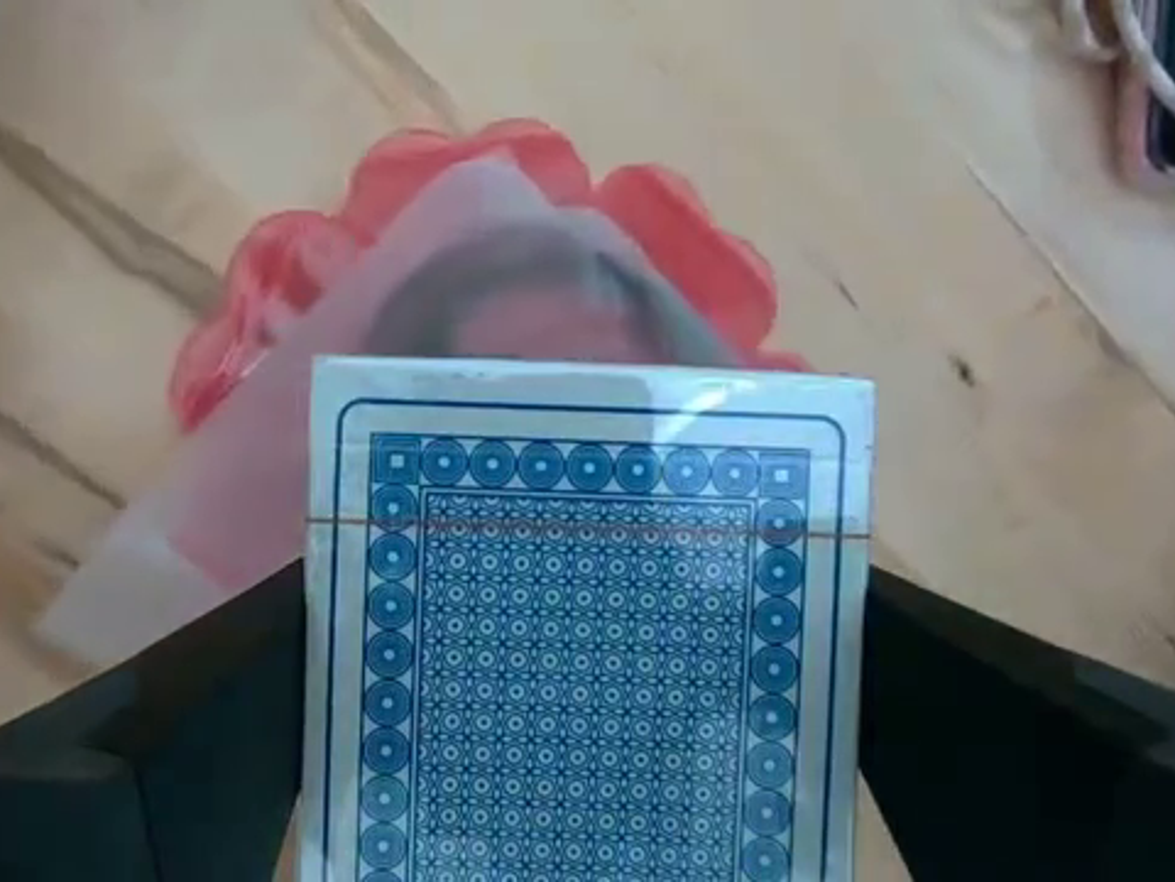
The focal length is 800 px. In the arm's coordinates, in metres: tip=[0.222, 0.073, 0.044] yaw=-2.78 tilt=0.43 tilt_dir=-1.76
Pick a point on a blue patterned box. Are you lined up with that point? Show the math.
Blue patterned box: at (588, 530)
Going straight down, the gripper lands at: (565, 580)
Gap right in the image ≈ -0.001 m
Gap up in the image ≈ 0.008 m
Image right, in the arm's axes = (cos(yaw), sin(yaw)) = (cos(-2.78), sin(-2.78)) = (-0.935, -0.354)
Image up, in the arm's axes = (-sin(yaw), cos(yaw)) = (0.354, -0.935)
Move = gap right × image right + gap up × image up = -0.001 × (-0.935, -0.354) + 0.008 × (0.354, -0.935) = (0.004, -0.007) m
New position = tip + move = (0.222, 0.073) + (0.004, -0.007) = (0.226, 0.066) m
Length of the move = √(0.004² + (-0.007)²) = 0.008 m
Lined up (within 0.02 m)? 0.008 < 0.02, so yes
